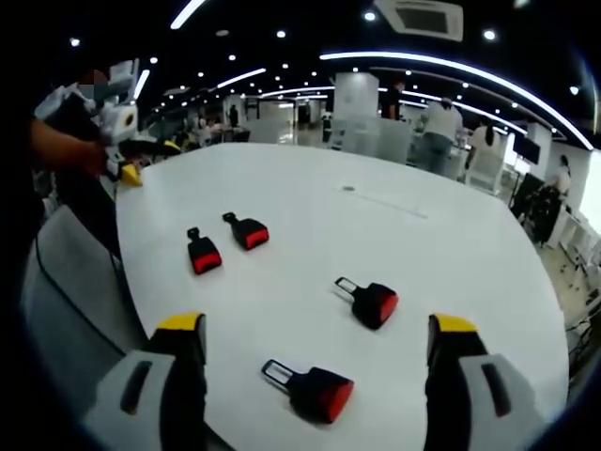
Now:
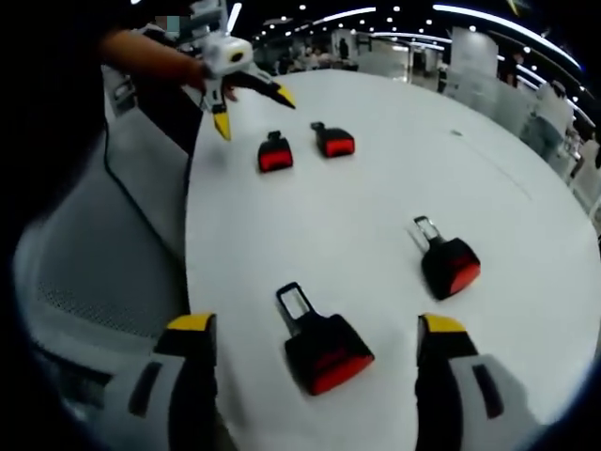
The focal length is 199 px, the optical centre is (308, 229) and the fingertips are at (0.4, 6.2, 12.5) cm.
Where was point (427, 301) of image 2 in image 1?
[368, 333]
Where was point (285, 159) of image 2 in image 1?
[215, 259]
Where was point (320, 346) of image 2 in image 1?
[315, 390]
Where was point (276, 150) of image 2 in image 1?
[205, 252]
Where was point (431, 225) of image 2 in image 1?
[349, 281]
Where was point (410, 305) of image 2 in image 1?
[357, 341]
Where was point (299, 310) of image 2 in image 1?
[284, 377]
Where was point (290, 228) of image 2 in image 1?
[243, 320]
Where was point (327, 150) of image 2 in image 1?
[246, 243]
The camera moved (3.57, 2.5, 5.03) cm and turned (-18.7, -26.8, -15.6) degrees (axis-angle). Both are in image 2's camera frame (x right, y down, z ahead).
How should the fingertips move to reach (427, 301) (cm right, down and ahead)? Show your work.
In image 1: (368, 333)
Lens distortion: too large to triangulate
Estimated depth ≈ 14.5 cm
Right of the camera ≈ 10.6 cm
Down from the camera ≈ 6.3 cm
From the fingertips = (right, down, depth) - fingertips = (10.6, 6.3, 14.5) - (0.4, 6.2, 12.5) = (10.2, 0.1, 2.0) cm
If I closed now, would that point be between the fingertips? no
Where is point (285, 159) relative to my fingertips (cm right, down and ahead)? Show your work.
In image 1: (215, 259)
Lens distortion: too large to triangulate
Estimated depth ≈ 27.1 cm
Right of the camera ≈ -3.2 cm
Down from the camera ≈ -10.1 cm
From the fingertips = (right, down, depth) - fingertips = (-3.2, -10.1, 27.1) - (0.4, 6.2, 12.5) = (-3.6, -16.3, 14.6) cm
If I closed now, would that point be between the fingertips? no
